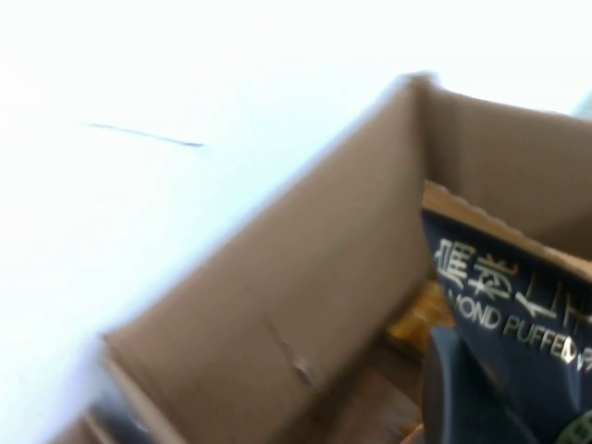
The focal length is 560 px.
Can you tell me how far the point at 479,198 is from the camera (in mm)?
438

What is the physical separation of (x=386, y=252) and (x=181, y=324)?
0.628 feet

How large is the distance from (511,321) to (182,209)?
25.3 centimetres

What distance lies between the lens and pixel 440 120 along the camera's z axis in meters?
0.424

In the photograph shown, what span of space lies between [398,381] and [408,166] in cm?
16.9

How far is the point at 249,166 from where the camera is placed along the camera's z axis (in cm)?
35.5

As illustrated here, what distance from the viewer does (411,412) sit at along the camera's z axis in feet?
1.351

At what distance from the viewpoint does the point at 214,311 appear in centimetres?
34.8

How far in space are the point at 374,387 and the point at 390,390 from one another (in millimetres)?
13

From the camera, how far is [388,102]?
16.38 inches

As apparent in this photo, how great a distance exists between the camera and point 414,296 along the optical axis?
19.74 inches

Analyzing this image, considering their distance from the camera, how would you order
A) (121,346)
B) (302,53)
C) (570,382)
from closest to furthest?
(570,382) < (121,346) < (302,53)

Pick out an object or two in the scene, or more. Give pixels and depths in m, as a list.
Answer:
- dark blue bag [518, 305]: 0.101 m

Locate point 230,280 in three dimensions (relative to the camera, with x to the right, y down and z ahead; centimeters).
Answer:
(-3.9, 3.3, 35.3)

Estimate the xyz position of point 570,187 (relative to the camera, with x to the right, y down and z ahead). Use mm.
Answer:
(184, -28, 375)

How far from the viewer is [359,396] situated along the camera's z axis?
43.3 centimetres

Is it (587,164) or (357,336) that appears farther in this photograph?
(357,336)

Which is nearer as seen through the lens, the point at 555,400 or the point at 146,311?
the point at 555,400
